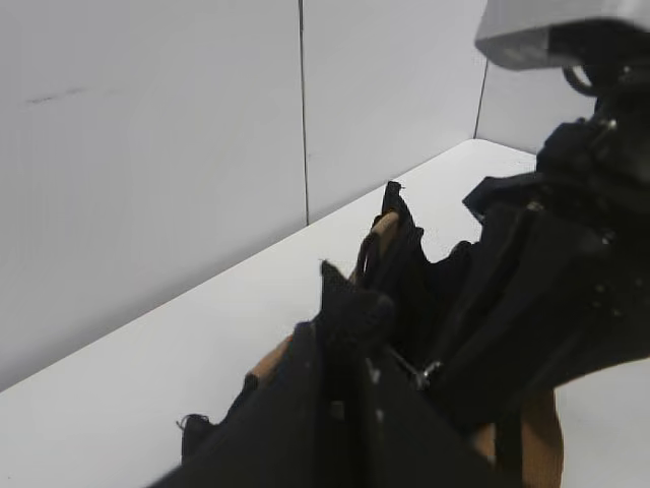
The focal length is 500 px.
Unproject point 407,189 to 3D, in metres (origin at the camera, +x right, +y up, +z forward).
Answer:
(0.111, 0.051, 0.671)

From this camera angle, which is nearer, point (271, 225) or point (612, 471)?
point (612, 471)

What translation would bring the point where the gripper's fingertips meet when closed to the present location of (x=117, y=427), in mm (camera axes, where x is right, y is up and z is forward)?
(-149, -105, 235)

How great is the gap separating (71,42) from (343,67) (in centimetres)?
28.3

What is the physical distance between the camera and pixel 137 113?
0.391 metres

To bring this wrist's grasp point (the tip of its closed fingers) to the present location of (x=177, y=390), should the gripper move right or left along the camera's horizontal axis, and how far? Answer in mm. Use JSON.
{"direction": "left", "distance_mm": 115}

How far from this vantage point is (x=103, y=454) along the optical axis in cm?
33.6

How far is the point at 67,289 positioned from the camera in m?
0.407

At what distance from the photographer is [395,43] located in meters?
0.590

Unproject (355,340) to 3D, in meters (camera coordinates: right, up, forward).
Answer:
(0.006, -0.024, 0.105)

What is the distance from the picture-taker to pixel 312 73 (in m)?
0.510

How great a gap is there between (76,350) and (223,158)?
211 millimetres

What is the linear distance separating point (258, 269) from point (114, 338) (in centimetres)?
14.8

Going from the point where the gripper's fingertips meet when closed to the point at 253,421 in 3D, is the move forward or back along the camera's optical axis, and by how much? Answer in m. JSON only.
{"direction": "back", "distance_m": 0.043}

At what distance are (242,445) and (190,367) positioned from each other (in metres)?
0.354

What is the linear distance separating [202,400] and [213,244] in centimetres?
17.1

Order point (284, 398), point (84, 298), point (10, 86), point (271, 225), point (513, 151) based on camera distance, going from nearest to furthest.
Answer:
point (284, 398) < point (10, 86) < point (84, 298) < point (271, 225) < point (513, 151)

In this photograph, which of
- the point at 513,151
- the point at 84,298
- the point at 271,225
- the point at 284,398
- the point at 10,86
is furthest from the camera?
the point at 513,151

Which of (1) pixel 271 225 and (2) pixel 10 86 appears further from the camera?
(1) pixel 271 225

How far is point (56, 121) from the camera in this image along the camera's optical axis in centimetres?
35.1

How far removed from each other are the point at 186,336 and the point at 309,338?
0.352 m

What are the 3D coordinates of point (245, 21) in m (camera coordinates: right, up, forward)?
(-0.068, 0.176, 0.431)

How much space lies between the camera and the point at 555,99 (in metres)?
0.717

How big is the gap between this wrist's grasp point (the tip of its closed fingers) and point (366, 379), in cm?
3.2

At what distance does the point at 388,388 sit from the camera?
0.086 metres

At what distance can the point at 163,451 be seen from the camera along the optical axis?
0.338 m
